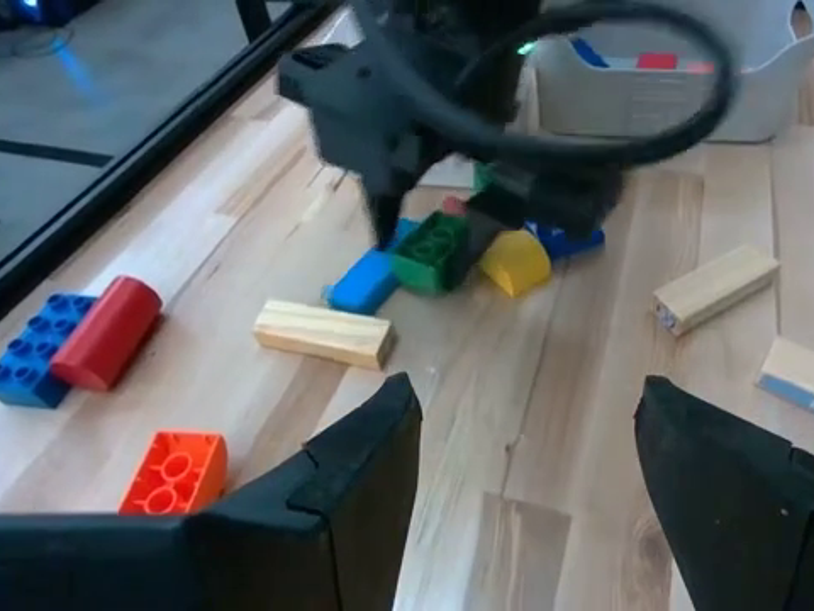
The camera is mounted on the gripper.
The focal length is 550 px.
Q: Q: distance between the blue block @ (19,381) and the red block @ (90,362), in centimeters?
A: About 3.5 centimeters
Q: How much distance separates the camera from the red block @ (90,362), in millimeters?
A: About 285 millimeters
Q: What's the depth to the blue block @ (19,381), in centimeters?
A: About 28.0 centimeters
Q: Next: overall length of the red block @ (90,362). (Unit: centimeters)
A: About 6.4 centimeters
